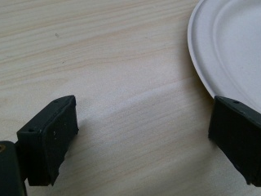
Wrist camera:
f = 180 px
**Question:** Using depth, how far is the surface at 39,19 from the plate at 253,52? Report lengths in centimeters. Leave out the unit.
**Answer:** 17.6

**Question:** What distance separates the plate at 253,52 from the camera? Report lengths in centimeters. Leave out the unit.
**Answer:** 13.5

**Question:** So how far away from us is the surface at 250,146 in this picture? Report lengths in centimeters. Leave out the unit.
**Answer:** 6.6

